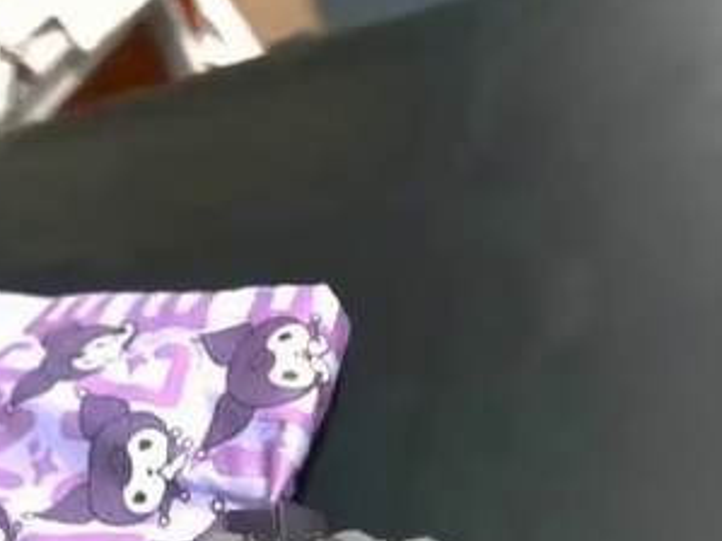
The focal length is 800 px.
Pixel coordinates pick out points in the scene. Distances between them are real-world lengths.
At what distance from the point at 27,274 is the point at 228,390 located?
8.46 inches

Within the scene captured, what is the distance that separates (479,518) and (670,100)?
0.198 meters

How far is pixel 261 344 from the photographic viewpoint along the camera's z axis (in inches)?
10.54

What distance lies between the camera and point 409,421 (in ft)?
0.818

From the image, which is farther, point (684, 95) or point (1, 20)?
point (1, 20)

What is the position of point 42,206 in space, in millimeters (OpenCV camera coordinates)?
(-201, -41, 482)

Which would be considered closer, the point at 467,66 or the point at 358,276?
the point at 358,276

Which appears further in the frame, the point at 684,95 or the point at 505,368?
the point at 684,95

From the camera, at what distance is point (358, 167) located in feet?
1.244

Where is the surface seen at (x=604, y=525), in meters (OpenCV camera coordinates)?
(0.059, 0.063, 0.203)

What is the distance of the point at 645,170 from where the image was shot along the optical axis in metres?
0.308

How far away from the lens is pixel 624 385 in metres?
0.236

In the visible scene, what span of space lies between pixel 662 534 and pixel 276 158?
0.910 ft

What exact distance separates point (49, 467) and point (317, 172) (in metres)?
0.197

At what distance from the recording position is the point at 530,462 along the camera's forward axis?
0.224 meters

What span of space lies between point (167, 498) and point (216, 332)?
6.1 centimetres

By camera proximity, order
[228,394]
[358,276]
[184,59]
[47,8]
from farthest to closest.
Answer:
[184,59] > [47,8] > [358,276] > [228,394]

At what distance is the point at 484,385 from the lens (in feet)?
0.826

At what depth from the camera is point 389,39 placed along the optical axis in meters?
0.479

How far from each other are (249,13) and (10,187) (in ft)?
7.361

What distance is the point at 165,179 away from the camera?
0.445 m

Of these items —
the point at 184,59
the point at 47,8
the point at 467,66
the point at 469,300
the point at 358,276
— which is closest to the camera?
the point at 469,300

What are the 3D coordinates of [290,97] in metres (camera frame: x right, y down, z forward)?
(-0.042, -0.099, 0.468)
